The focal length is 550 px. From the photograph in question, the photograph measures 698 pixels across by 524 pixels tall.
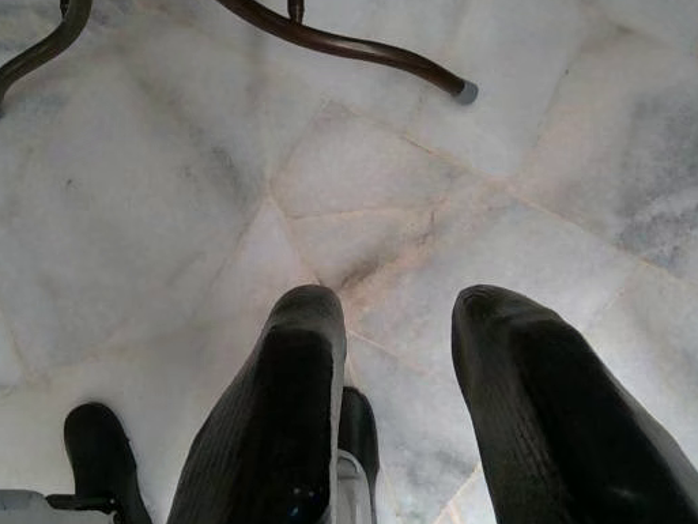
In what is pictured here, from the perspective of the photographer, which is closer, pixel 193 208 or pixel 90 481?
pixel 90 481

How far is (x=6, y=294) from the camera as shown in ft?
2.258

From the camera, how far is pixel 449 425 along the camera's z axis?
0.638 m

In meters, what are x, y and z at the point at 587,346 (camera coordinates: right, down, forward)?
(0.031, 0.011, 0.073)

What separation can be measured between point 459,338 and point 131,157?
69.6 cm

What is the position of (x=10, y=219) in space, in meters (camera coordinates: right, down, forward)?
(-0.446, -0.055, 0.703)

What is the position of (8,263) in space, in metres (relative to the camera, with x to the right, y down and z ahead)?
(-0.443, 0.002, 0.694)

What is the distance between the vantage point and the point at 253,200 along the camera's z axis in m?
0.690

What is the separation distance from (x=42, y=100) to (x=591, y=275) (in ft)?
2.424

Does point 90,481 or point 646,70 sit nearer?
point 90,481

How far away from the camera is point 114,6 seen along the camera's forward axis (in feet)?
2.436

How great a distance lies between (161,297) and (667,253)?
60.9cm

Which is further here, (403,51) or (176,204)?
(176,204)

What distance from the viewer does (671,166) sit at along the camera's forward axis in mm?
687

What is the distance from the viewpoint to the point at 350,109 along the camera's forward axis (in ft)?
2.306

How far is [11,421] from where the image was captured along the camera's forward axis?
66.5cm

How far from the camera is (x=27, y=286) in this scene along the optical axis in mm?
688

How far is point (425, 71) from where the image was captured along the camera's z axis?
24.66 inches

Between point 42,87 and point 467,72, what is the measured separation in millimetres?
565

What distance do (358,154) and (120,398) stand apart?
1.381 feet

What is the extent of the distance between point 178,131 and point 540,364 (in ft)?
2.324
